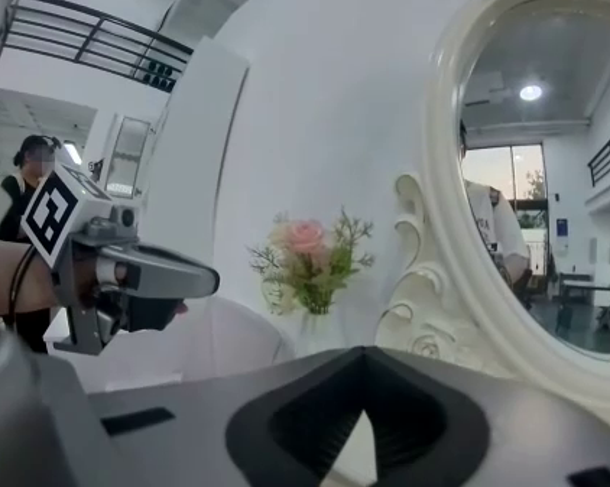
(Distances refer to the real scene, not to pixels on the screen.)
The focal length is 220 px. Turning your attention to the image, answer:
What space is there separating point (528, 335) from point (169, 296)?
0.344 m

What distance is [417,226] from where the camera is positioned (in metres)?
0.243

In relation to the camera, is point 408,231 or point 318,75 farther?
point 318,75

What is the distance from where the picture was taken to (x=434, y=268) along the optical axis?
225 mm

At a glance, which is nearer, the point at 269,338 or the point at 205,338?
the point at 269,338

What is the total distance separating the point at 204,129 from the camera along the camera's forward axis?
799 mm

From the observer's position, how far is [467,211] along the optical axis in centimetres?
19.4

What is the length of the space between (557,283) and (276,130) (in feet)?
2.248

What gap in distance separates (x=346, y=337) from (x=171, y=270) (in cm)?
29.1

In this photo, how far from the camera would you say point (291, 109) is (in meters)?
0.551

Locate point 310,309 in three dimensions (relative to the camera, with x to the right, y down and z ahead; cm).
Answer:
(0.5, 9.7, 31.7)

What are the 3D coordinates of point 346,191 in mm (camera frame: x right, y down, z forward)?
(73, -96, 389)

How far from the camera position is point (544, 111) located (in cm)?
14.3

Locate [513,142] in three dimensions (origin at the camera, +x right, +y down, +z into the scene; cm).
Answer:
(25.2, -13.2, 17.5)

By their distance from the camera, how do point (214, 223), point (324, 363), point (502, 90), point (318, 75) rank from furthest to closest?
point (214, 223)
point (318, 75)
point (502, 90)
point (324, 363)

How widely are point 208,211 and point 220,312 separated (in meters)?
0.375

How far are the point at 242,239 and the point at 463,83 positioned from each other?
2.112ft

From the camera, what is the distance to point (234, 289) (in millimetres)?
687

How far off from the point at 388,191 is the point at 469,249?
0.553 ft

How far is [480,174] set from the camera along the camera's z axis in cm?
20.3

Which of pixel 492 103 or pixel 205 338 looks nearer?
pixel 492 103

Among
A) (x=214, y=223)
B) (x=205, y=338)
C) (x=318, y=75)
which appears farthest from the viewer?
(x=214, y=223)

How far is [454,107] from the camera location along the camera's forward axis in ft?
0.681
